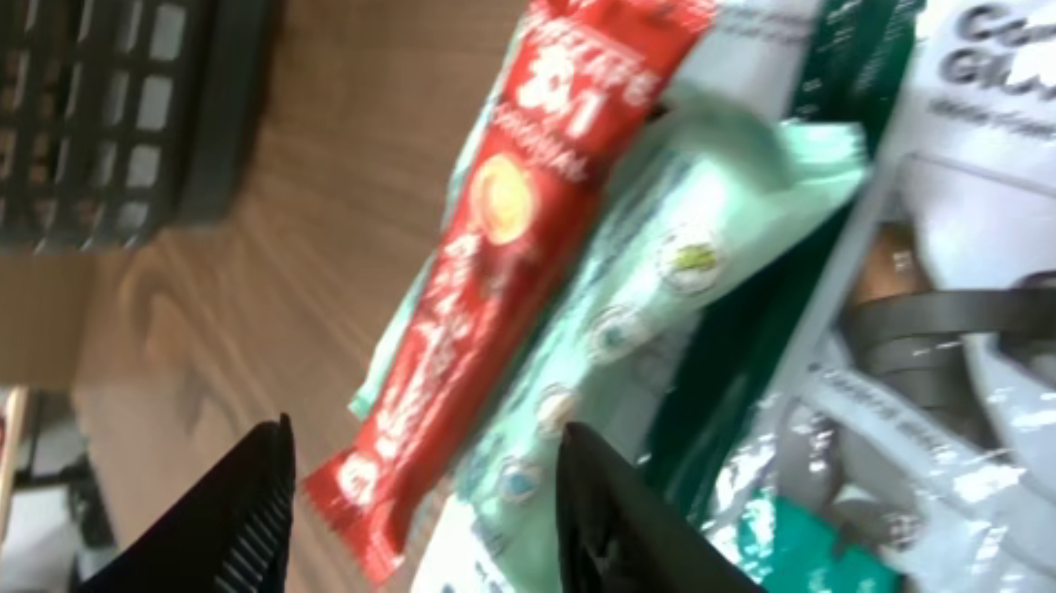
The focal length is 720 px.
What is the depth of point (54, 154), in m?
0.338
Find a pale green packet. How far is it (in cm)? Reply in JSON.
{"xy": [734, 183], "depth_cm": 12.4}
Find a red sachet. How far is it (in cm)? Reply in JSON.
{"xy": [616, 16], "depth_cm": 12.4}
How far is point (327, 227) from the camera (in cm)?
31.2
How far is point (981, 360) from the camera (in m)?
0.107
